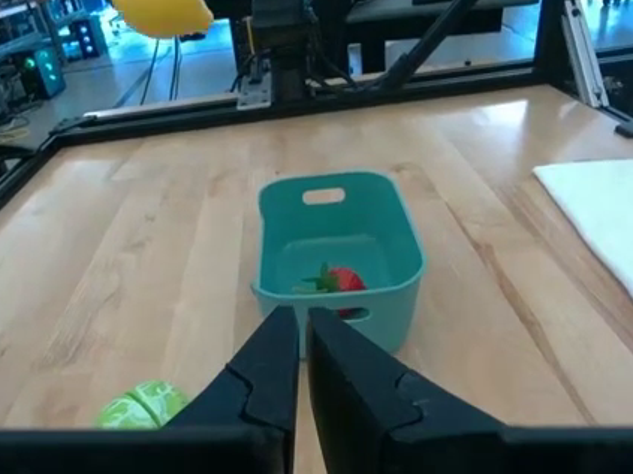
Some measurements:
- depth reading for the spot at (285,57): 69.3 centimetres.
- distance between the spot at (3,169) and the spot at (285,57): 42.8 centimetres.
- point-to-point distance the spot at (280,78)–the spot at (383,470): 69.9 centimetres.
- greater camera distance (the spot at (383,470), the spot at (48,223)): The spot at (48,223).
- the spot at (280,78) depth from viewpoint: 70.7 centimetres.
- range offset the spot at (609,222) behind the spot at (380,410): 33.6 centimetres.
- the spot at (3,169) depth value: 63.4 centimetres.
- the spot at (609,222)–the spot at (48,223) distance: 52.6 centimetres.
